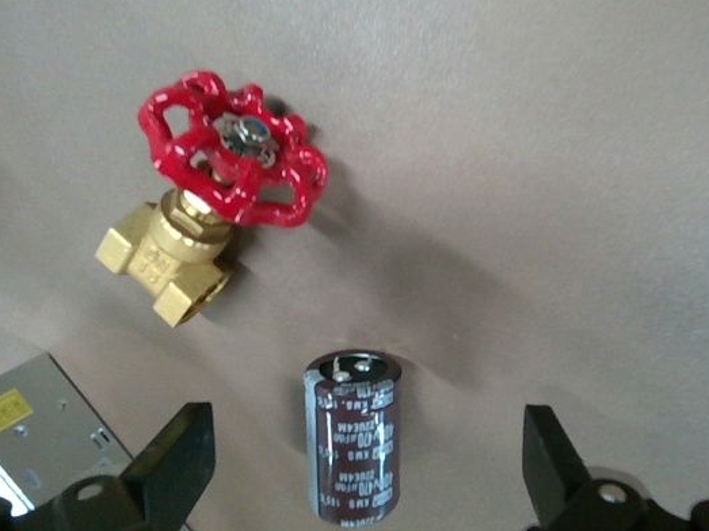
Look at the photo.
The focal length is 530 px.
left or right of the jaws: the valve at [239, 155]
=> left
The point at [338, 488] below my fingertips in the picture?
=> yes
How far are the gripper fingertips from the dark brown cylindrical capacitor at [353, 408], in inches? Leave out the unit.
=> 0.6
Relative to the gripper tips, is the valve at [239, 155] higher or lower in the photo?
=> higher
